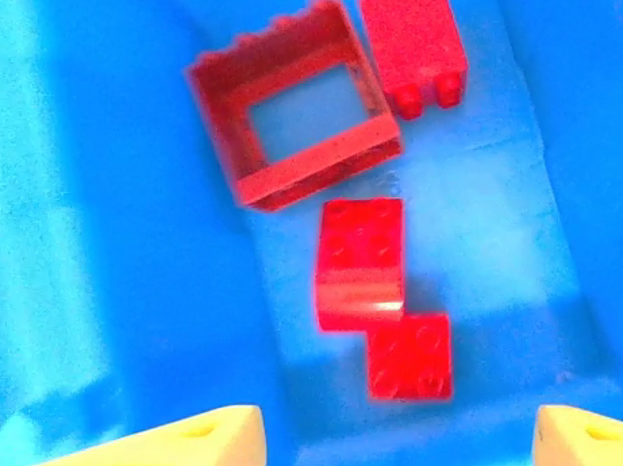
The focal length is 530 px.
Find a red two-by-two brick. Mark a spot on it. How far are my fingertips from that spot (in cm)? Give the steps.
Where the fingertips would meet: pixel (397, 435), depth ≈ 9.3 cm
Red two-by-two brick: pixel (361, 247), depth ≈ 19.1 cm
Ahead = object depth − fingertip depth = 19.1 − 9.3 = 9.8 cm
Right of the fingertips ≈ -1.2 cm
Down from the fingertips ≈ -3.1 cm
Total distance = √(ahead² + right² + down²) = √(9.8² + (-1.2)² + (-3.1)²) = 10.3 cm
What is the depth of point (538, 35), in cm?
17.9
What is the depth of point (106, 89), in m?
0.148
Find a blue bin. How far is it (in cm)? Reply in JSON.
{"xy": [610, 222], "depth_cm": 15.8}
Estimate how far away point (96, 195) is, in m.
0.132
